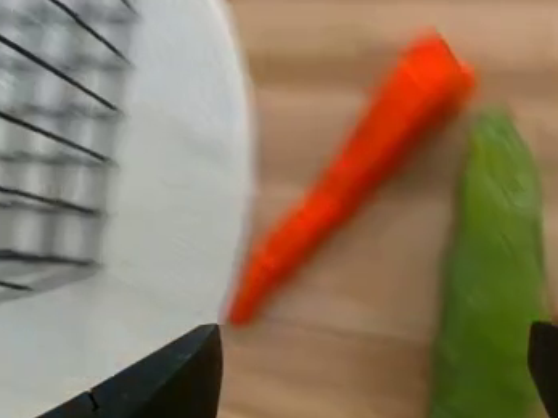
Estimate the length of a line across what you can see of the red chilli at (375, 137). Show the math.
True size ≈ 12.9 cm
Opposite edges: (242, 272), (456, 56)
Size in pixels = √((456 - 242)² + (272 - 56)²) = 304 px
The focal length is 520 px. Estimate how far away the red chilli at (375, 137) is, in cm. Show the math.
Depth = focal length × true size / size in pixels = 520 × 12.9 / 304 = 22.1 cm
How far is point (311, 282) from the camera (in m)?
0.234
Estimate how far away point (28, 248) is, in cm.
26.8
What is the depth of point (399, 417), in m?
0.222
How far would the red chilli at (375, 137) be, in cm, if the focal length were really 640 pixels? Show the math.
Depth = focal length × true size / size in pixels = 640 × 12.9 / 304 = 27.2 cm
